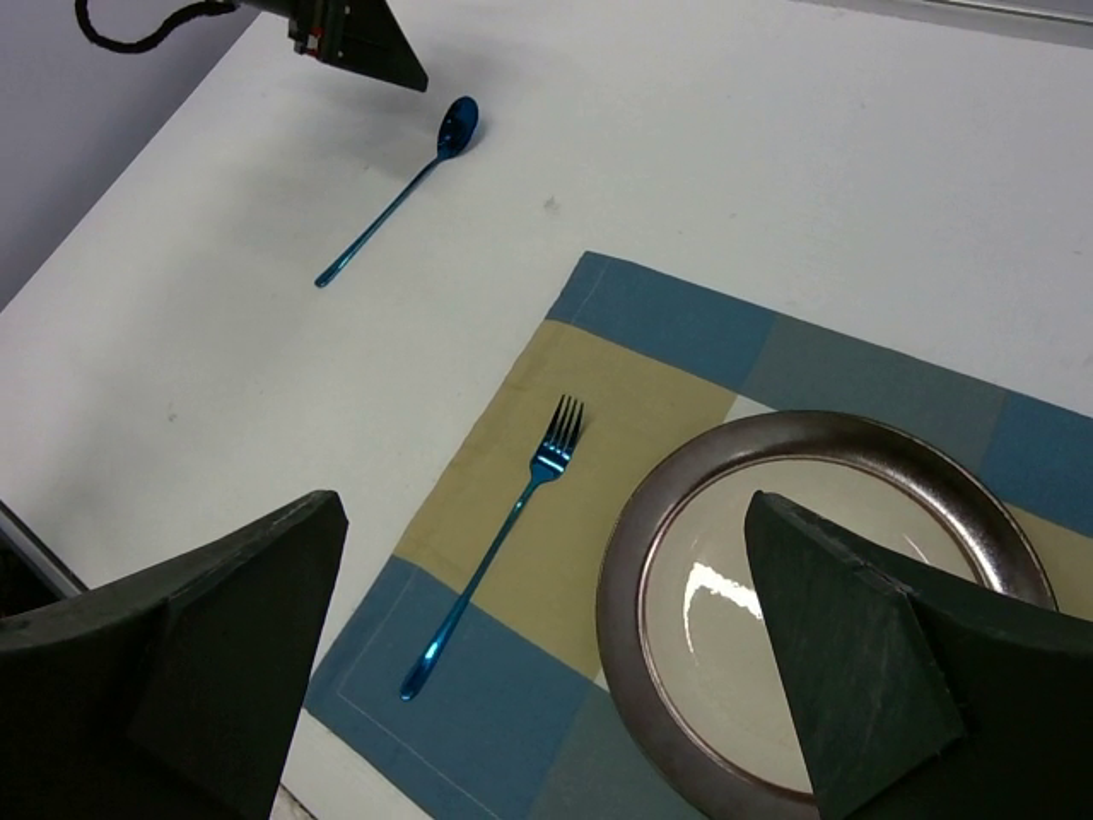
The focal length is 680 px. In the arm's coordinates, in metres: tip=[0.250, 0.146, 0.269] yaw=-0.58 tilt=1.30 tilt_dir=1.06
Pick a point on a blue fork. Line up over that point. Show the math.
Blue fork: at (552, 456)
Where the gripper would land: (661, 631)
Error right in the picture ≈ -0.064 m
Error up in the picture ≈ 0.112 m
Picture right, in the arm's axes = (cos(yaw), sin(yaw)) = (cos(-0.58), sin(-0.58)) = (0.836, -0.548)
Picture up, in the arm's axes = (-sin(yaw), cos(yaw)) = (0.548, 0.836)
Move = error right × picture right + error up × picture up = -0.064 × (0.836, -0.548) + 0.112 × (0.548, 0.836) = (0.008, 0.129) m
New position = tip + move = (0.250, 0.146) + (0.008, 0.129) = (0.258, 0.275) m
Length of the move = √(0.008² + 0.129²) = 0.129 m
Lined up before moving (within 0.02 m)? 0.129 ≥ 0.02, so no
